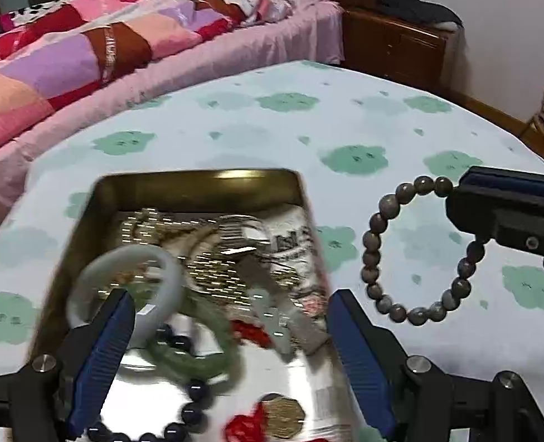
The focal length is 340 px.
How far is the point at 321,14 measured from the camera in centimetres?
134.0

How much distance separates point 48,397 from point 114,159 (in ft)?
0.942

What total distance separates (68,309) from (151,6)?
3.979 ft

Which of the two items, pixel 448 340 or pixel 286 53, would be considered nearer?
pixel 448 340

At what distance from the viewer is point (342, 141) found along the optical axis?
33.7cm

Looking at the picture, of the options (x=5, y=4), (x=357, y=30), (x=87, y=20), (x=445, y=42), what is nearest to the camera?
(x=87, y=20)

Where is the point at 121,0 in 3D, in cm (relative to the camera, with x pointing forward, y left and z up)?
(101.1, 54.9, 84.0)

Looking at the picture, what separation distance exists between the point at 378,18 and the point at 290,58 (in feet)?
1.751

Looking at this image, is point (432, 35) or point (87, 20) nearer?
point (87, 20)

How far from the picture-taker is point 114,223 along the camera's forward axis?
246 mm

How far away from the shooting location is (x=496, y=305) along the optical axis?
0.678ft

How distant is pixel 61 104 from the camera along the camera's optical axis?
0.684 metres

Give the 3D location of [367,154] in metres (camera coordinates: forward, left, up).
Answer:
(0.323, -0.094, 0.064)

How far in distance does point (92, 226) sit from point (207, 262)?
0.088 meters

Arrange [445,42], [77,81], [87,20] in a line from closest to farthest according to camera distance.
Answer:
1. [77,81]
2. [87,20]
3. [445,42]

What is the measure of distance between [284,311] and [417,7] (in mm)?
1739

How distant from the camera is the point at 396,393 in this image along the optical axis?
0.072 m

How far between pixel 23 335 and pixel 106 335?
0.146 metres

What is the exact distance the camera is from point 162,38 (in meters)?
0.895

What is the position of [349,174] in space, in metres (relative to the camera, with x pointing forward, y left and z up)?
(0.304, -0.070, 0.041)

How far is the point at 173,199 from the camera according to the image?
0.250 meters

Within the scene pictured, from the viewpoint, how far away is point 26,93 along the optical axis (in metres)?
0.615

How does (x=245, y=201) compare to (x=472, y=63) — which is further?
(x=472, y=63)
